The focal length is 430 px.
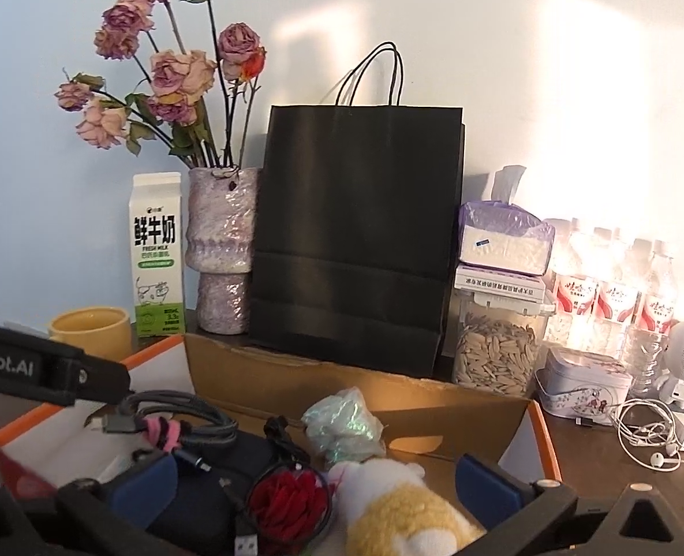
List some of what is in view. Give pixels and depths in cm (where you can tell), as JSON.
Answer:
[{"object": "crinkled foil ball", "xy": [346, 424], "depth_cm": 29.8}, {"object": "pink tie", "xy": [161, 432]}, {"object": "tin", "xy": [582, 389], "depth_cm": 42.5}, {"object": "seed jar", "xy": [496, 343], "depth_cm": 46.9}, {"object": "ring", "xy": [291, 502]}, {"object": "dark pouch", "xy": [201, 499], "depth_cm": 20.8}]

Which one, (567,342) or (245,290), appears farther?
(245,290)

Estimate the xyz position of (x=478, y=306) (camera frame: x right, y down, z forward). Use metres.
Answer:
(0.154, 0.028, 0.467)

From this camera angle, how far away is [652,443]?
366 millimetres

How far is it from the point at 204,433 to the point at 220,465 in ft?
0.074

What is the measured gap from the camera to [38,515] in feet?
0.204

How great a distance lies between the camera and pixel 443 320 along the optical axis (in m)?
0.494

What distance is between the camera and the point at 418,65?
0.564 meters

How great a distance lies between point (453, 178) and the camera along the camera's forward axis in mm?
460

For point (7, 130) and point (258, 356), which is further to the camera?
point (7, 130)

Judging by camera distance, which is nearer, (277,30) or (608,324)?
(608,324)

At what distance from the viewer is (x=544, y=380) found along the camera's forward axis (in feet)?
1.544

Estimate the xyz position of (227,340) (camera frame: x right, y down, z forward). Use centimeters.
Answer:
(-16.3, 8.6, 59.0)

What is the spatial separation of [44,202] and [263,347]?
75.9cm

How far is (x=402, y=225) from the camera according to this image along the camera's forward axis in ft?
1.630

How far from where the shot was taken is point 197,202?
567 mm

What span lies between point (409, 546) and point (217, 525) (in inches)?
4.05

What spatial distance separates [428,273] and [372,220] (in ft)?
0.302
